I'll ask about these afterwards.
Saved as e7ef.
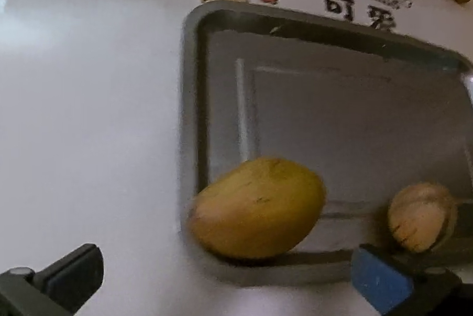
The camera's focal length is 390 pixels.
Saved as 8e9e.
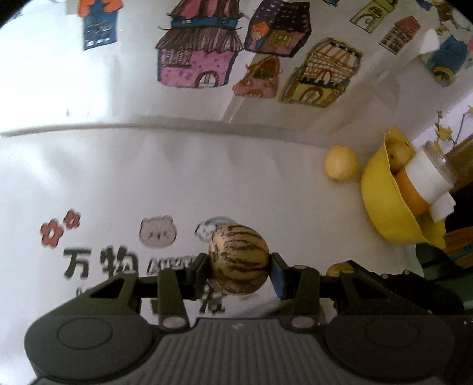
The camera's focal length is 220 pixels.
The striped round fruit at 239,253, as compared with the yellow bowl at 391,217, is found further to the left in the image.
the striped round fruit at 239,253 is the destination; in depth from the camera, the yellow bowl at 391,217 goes closer
